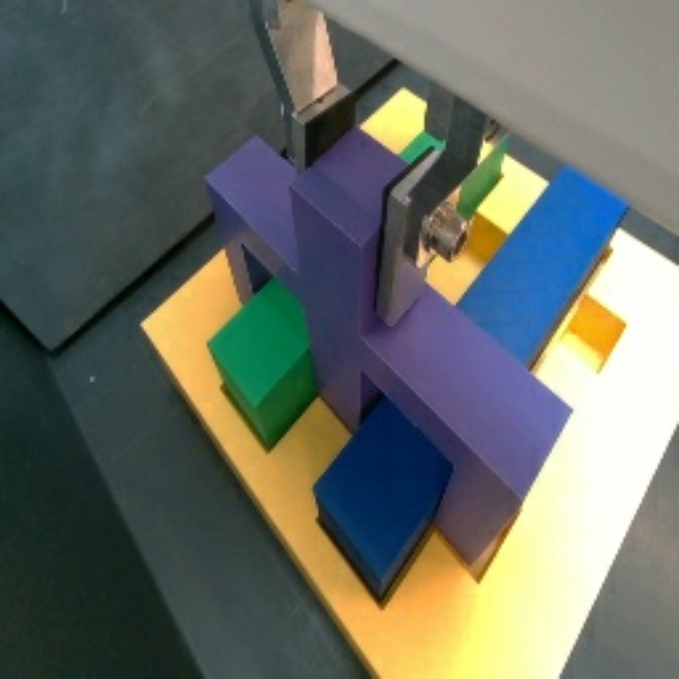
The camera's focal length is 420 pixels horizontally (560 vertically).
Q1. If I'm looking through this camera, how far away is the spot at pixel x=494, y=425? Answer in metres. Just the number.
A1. 0.128

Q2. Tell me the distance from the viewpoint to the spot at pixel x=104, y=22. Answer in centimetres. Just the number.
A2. 29.4

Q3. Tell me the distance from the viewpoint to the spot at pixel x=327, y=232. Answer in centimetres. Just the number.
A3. 12.4

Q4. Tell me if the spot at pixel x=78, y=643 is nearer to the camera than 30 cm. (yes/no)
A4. Yes.

